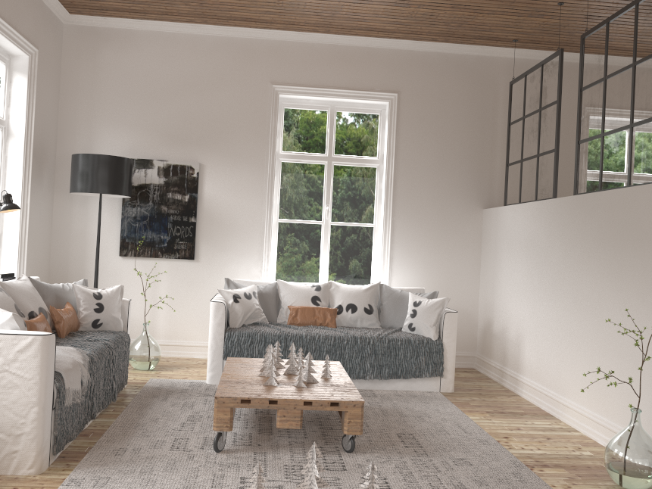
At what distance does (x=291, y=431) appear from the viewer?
3.95m

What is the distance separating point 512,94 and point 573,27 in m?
0.76

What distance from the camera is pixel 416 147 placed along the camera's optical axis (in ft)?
21.1

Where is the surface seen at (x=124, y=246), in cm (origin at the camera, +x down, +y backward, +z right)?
(2, -616, -185)

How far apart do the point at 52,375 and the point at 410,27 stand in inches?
171

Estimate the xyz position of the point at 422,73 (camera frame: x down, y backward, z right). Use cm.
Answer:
(-164, -644, 93)

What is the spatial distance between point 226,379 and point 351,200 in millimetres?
3085

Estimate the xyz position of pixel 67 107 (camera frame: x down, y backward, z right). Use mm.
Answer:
(-1265, -6143, -2377)

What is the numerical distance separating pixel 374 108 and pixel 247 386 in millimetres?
3666

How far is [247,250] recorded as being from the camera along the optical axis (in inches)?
248

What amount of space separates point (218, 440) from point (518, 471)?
154cm

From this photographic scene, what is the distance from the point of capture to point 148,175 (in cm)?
617

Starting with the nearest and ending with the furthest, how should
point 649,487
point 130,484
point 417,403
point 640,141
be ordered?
point 130,484, point 649,487, point 640,141, point 417,403

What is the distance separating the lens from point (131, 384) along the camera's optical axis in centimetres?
500

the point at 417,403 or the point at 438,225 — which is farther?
the point at 438,225

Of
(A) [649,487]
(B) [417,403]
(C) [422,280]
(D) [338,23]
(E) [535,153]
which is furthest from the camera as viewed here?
(C) [422,280]

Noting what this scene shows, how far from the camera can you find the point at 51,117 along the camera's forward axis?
5.93m

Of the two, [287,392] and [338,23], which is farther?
[338,23]

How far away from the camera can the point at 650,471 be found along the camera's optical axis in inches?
126

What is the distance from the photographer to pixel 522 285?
544cm

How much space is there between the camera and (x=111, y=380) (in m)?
4.18

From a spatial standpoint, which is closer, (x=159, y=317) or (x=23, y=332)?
(x=23, y=332)

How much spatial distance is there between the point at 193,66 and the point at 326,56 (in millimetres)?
1250
